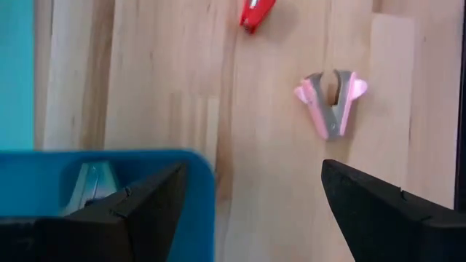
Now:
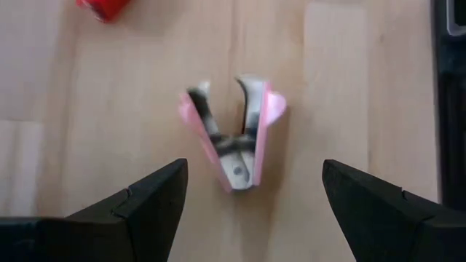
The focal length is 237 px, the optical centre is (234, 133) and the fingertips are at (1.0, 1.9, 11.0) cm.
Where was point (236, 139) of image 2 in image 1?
[330, 107]
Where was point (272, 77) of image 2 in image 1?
[350, 68]
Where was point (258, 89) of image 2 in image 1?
[348, 78]
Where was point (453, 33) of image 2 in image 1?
out of view
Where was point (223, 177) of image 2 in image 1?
[321, 130]
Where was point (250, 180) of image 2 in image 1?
[338, 132]
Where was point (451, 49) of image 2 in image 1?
out of view
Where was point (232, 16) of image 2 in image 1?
[325, 29]
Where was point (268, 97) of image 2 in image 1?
[354, 83]
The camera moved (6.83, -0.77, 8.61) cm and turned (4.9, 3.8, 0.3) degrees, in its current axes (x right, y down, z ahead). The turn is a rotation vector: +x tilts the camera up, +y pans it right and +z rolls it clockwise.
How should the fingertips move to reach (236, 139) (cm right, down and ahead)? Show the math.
In image 1: (330, 107)
Lens distortion: small
Corrected for the turn = (330, 107) rotated by (-4.9, -3.8, -0.3) degrees = (312, 127)
Shift in x = 312 − 236 = 76 px
Pixels from centre = 312 − 234 = 78 px
Depth = (focal length × move right − pixels from centre × move ahead) ÷ shift = (237 × 6.83 − 78 × 8.61) ÷ 76 = (1618.71 − 671.58) ÷ 76 = 947.13 ÷ 76 = 12.5 cm
Right of the camera = (x − centre x) × depth ÷ focal length = (236 − 234) × 12.5 ÷ 237 = 0.1 cm
Down from the camera = (y − centre y) × depth ÷ focal length = (139 − 133) × 12.5 ÷ 237 = 0.3 cm
From the fingertips = (right, down, depth) − fingertips = (0.1, 0.3, 12.5) − (1.0, 1.9, 11.0) = (-0.9, -1.6, 1.5) cm
Would the fingertips close on that exact spot? no
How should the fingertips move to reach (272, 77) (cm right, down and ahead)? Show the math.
In image 1: (350, 68)
Lens distortion: small
Corrected for the turn = (350, 68) rotated by (-4.9, -3.8, -0.3) degrees = (329, 90)
Shift in x = 329 − 272 = 57 px
Pixels from centre = 329 − 234 = 95 px
Depth = (focal length × move right − pixels from centre × move ahead) ÷ shift = (237 × 6.83 − 95 × 8.61) ÷ 57 = (1618.71 − 817.95) ÷ 57 = 800.76 ÷ 57 = 14.0 cm
Right of the camera = (x − centre x) × depth ÷ focal length = (272 − 234) × 14.0 ÷ 237 = 2.2 cm
Down from the camera = (y − centre y) × depth ÷ focal length = (77 − 133) × 14.0 ÷ 237 = -3.3 cm
From the fingertips = (right, down, depth) − fingertips = (2.2, -3.3, 14.0) − (1.0, 1.9, 11.0) = (1.2, -5.2, 3.0) cm
Would the fingertips close on that exact spot? no
